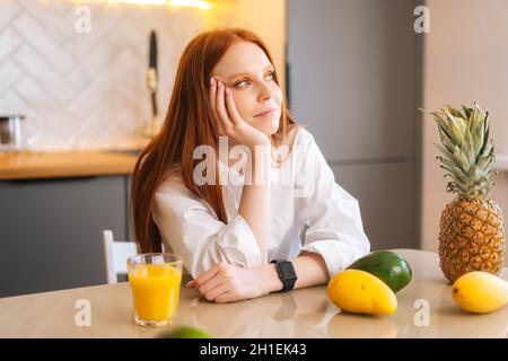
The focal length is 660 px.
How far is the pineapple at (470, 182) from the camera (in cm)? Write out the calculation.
Edges: (462, 105), (473, 271)
Physical size ≈ 30.9 cm
Size in the image = sqrt((473 - 462)^2 + (271 - 105)^2) = 166 px
Distance = focal length * physical size / size in the image = 660 * 30.9 / 166 = 122.9 cm
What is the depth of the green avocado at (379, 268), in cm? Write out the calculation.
Edges: (360, 258), (409, 282)
Physical size ≈ 9.8 cm
Size in the image = sqrt((409 - 360)^2 + (282 - 258)^2) = 55 px
Distance = focal length * physical size / size in the image = 660 * 9.8 / 55 = 117.6 cm
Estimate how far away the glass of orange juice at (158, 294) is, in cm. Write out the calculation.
Edges: (154, 253), (154, 325)
Physical size ≈ 11.7 cm
Size in the image = 325 - 253 = 72 px
Distance = focal length * physical size / size in the image = 660 * 11.7 / 72 = 107.2 cm
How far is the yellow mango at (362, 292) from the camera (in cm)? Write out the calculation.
Edges: (327, 288), (396, 296)
Physical size ≈ 11.3 cm
Size in the image = sqrt((396 - 327)^2 + (296 - 288)^2) = 69 px
Distance = focal length * physical size / size in the image = 660 * 11.3 / 69 = 108.1 cm
